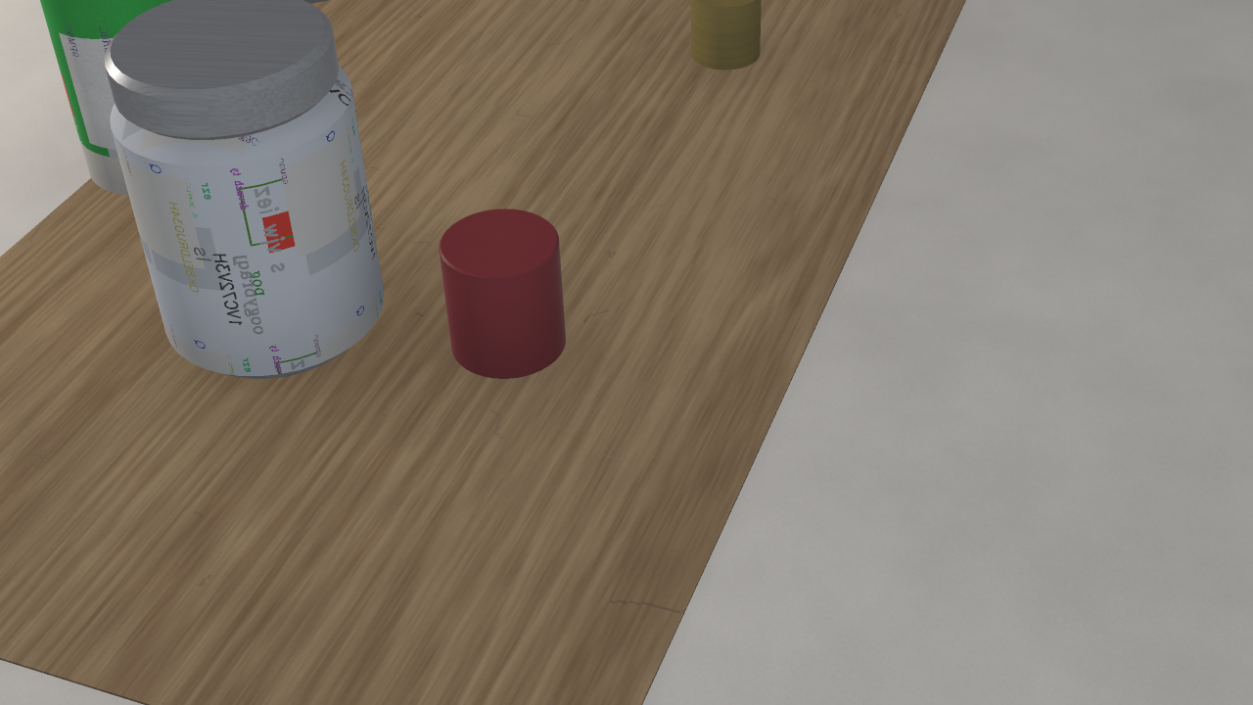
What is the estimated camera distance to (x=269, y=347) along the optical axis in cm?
45.4

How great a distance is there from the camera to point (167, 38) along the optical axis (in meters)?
0.428

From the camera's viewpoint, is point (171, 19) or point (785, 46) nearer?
point (171, 19)

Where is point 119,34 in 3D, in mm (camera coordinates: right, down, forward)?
(-136, -85, 431)

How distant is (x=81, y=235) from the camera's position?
529 mm

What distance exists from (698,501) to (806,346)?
0.073 metres

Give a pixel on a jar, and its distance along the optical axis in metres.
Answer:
[246, 182], 0.420 metres

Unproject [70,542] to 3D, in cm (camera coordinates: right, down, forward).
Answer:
(-14.5, 5.0, 41.8)

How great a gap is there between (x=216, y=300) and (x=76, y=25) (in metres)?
0.126

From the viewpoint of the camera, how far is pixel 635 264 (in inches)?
19.96

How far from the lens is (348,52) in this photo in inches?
24.51

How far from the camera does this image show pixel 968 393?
0.455 meters

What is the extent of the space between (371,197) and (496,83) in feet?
0.276

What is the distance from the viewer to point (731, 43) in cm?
59.6

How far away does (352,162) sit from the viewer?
0.445 metres

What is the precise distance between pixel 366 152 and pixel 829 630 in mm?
265

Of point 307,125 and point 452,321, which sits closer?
point 307,125

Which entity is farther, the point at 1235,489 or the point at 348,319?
the point at 348,319
